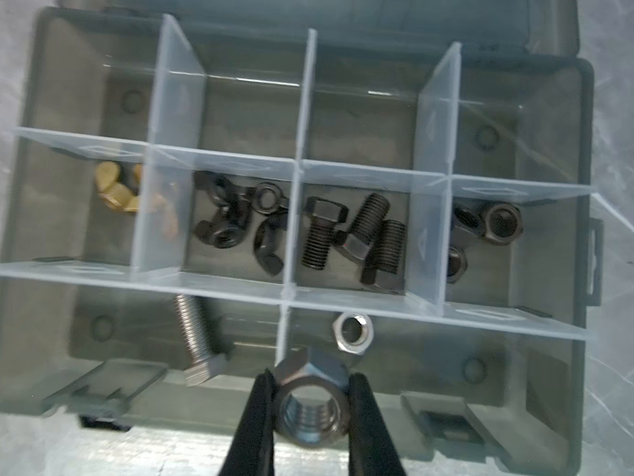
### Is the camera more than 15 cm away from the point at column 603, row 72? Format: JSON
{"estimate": true}

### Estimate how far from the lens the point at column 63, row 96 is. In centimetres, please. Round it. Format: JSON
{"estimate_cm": 17}

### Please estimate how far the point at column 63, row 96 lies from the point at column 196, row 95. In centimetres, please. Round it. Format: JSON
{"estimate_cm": 7}

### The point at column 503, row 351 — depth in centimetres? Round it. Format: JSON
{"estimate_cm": 20}

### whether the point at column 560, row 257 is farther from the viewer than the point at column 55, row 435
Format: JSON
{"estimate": false}

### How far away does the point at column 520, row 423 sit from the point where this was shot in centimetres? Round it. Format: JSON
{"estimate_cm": 19}

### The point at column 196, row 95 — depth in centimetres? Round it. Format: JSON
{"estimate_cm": 19}

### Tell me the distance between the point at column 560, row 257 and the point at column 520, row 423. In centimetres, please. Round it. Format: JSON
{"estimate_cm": 10}

